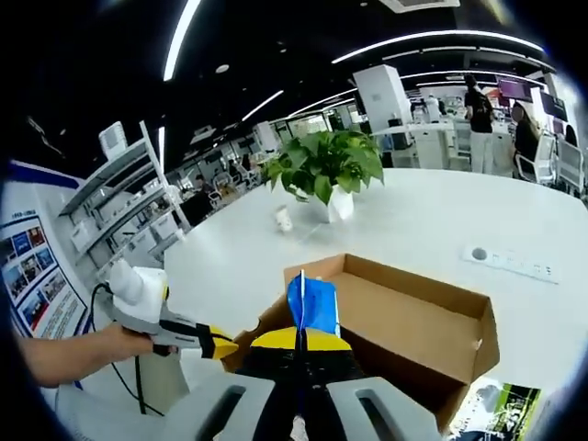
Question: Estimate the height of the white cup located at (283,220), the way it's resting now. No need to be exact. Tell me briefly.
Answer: It stands 3 inches high.

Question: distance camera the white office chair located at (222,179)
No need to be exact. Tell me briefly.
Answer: Roughly 218 inches.

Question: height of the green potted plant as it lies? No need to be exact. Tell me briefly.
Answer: It's 11 inches tall.

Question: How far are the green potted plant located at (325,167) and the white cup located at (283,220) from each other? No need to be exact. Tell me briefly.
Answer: Roughly 10 inches in a straight line.

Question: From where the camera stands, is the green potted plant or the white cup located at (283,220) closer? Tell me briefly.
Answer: I'd say the green potted plant.

